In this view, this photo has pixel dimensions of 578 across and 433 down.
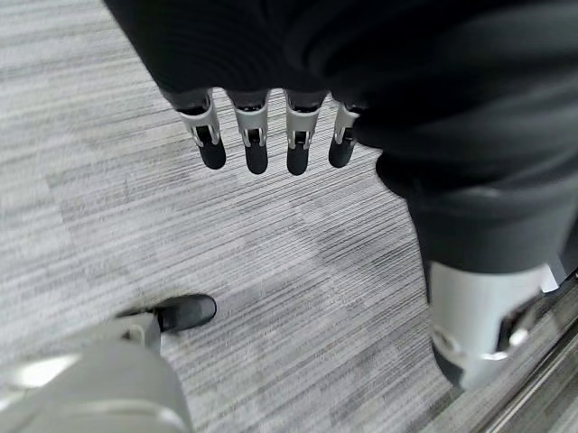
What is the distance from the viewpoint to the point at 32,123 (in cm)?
53.5

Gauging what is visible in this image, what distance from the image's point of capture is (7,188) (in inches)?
19.95

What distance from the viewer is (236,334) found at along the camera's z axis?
23.05 inches

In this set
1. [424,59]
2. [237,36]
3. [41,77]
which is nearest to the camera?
[424,59]

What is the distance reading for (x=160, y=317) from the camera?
20.48 inches

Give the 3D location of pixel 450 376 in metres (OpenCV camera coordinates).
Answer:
(0.035, 0.032, 0.063)

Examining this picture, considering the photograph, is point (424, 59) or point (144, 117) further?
point (144, 117)

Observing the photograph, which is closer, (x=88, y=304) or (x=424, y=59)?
(x=424, y=59)

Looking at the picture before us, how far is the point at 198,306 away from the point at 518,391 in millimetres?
803

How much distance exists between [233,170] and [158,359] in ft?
1.59

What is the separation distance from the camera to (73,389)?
157mm

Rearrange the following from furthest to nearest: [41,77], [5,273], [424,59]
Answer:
1. [41,77]
2. [5,273]
3. [424,59]

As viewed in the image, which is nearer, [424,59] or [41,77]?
[424,59]

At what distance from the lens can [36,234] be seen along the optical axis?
20.04 inches

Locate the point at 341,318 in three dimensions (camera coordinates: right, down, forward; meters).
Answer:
(0.111, 0.204, 0.665)

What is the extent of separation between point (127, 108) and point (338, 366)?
0.72 metres

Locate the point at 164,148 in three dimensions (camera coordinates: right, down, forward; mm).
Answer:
(-275, -179, 597)

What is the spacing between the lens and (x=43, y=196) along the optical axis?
20.53 inches

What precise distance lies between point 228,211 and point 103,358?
44.0 cm

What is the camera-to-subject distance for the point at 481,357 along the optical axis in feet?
0.18

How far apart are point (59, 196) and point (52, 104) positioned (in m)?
0.19

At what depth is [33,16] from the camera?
0.57 m

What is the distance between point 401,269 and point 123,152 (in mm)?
698
